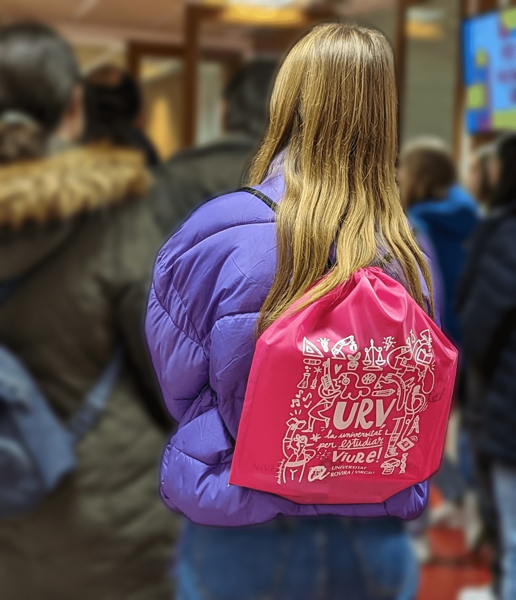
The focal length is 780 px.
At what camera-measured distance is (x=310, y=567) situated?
1.19m

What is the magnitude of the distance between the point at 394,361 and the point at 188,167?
1121 mm

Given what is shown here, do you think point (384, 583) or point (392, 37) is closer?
point (384, 583)

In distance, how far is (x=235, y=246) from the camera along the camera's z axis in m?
0.64

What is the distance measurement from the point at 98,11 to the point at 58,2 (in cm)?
45

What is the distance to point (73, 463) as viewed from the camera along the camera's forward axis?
145cm

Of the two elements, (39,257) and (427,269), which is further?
(39,257)

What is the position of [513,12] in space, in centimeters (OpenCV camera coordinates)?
(95, -107, 291)

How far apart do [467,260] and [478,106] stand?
1188mm

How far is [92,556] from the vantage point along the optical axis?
156cm

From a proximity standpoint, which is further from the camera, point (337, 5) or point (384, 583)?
point (337, 5)

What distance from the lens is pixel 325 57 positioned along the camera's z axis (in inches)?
25.9

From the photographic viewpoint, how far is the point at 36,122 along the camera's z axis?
58.8 inches

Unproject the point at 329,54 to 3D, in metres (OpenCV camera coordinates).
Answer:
(0.06, -0.21, 0.66)

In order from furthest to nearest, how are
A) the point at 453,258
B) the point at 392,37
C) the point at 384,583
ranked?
the point at 392,37 > the point at 453,258 > the point at 384,583

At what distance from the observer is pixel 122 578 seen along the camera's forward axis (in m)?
1.59

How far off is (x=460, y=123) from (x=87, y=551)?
2.88m

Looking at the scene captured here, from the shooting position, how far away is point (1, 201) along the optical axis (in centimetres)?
136

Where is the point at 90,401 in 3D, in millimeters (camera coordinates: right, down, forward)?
(-323, 196, 1505)

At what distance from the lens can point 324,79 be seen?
2.16 feet

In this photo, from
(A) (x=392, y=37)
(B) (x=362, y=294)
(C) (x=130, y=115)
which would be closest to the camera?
(B) (x=362, y=294)

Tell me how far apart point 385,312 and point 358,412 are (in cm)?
9

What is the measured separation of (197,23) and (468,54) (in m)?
2.28
